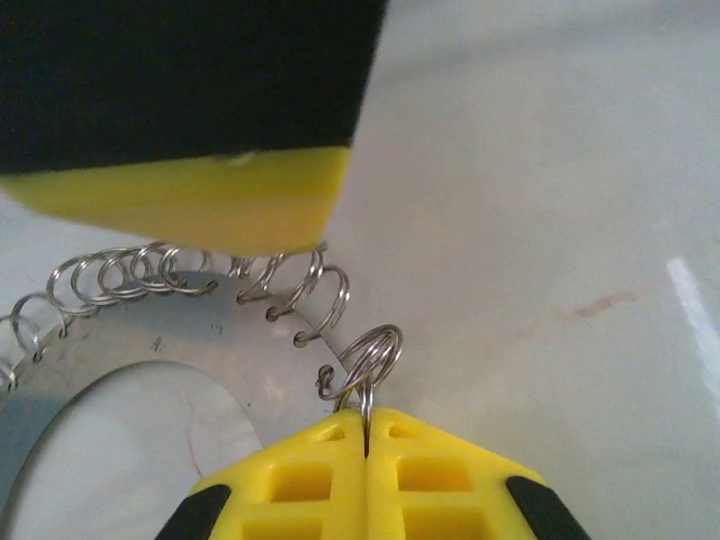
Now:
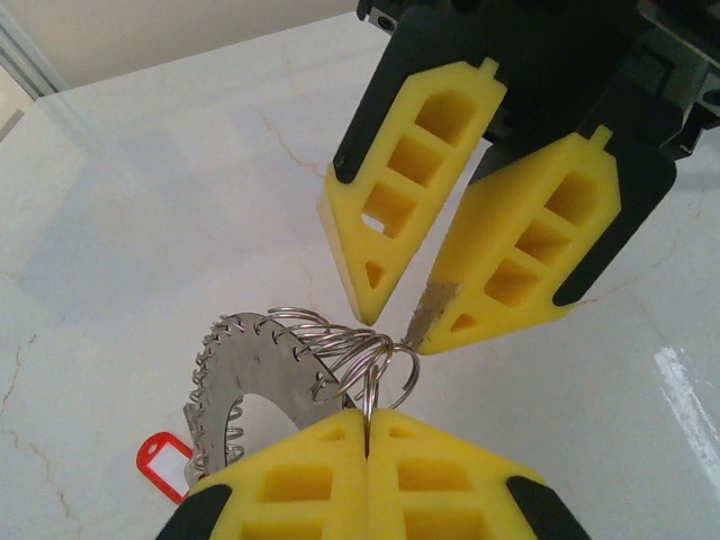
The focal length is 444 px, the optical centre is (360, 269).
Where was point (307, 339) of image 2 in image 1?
moved
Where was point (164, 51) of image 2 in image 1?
out of view
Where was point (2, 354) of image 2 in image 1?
out of view
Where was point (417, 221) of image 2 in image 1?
moved
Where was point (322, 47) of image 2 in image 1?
out of view
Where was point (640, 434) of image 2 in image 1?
out of view
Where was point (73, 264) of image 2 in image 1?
out of view
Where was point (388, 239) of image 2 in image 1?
moved
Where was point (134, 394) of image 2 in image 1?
out of view
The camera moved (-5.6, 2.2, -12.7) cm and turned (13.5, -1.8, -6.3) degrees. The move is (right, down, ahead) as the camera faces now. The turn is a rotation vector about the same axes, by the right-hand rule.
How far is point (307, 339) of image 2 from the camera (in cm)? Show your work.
Match in image 1: it moved, so can't triangulate
Depth by eye ≈ 12.0 cm
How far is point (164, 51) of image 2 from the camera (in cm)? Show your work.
Match in image 1: out of view, so can't triangulate
Depth by eye ≈ 62.0 cm
